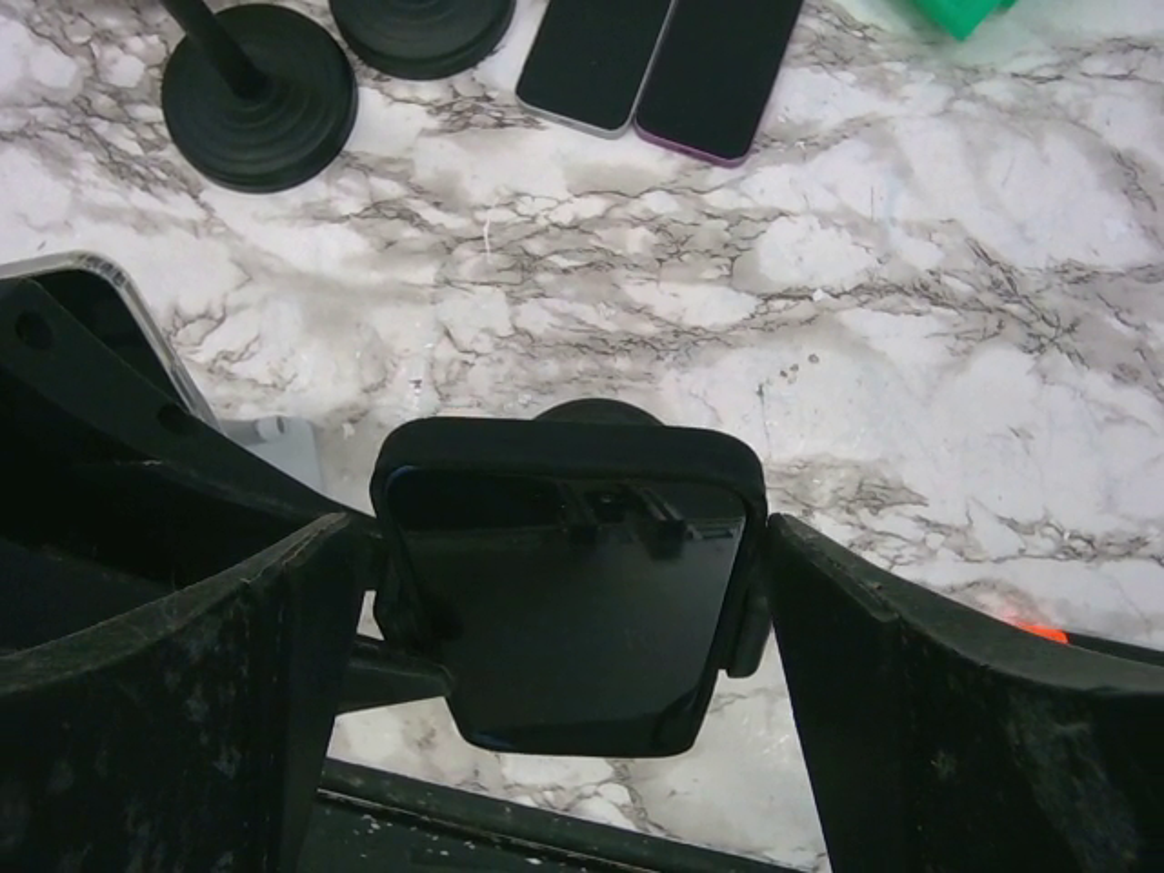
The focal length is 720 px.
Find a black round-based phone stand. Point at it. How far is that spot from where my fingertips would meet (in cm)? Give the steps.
Where the fingertips would meet: at (559, 535), depth ~ 14.9 cm
Black round-based phone stand: at (257, 80), depth ~ 39.7 cm
Ahead = object depth - fingertip depth = 39.7 - 14.9 = 24.8 cm
Right of the fingertips ~ -18.0 cm
Down from the fingertips ~ -22.3 cm
Distance = sqrt(ahead**2 + right**2 + down**2) = sqrt(24.8**2 + (-18.0)**2 + (-22.3)**2) = 37.9 cm
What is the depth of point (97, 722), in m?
0.069
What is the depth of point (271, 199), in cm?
41.6
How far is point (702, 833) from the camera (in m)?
0.378
